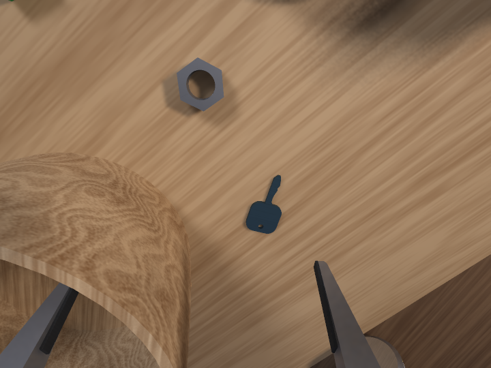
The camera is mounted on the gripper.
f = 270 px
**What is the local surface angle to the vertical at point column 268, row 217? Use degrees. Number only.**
90

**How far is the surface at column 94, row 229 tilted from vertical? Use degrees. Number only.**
2

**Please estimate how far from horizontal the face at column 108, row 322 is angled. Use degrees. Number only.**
0

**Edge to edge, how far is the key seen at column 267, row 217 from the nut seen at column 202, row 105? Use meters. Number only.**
0.066

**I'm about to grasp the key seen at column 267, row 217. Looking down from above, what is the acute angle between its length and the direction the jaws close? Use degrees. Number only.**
72

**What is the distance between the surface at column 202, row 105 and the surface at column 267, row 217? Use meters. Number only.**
0.094

